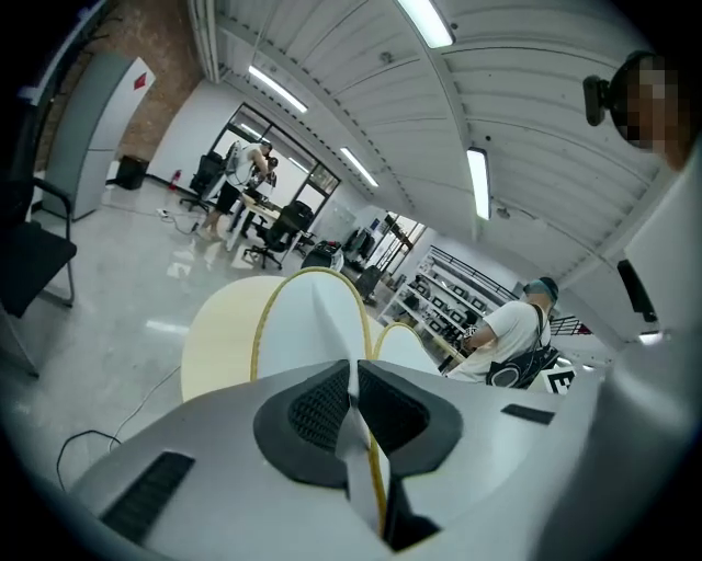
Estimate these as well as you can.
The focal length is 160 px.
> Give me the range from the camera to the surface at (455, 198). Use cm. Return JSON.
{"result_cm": 271.0}
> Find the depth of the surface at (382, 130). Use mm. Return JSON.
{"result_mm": 2214}
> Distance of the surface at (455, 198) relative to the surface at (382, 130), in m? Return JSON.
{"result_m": 1.831}
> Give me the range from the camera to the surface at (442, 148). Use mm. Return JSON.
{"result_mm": 1814}
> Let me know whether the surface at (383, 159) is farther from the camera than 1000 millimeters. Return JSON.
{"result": true}
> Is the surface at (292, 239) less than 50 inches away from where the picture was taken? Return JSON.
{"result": false}
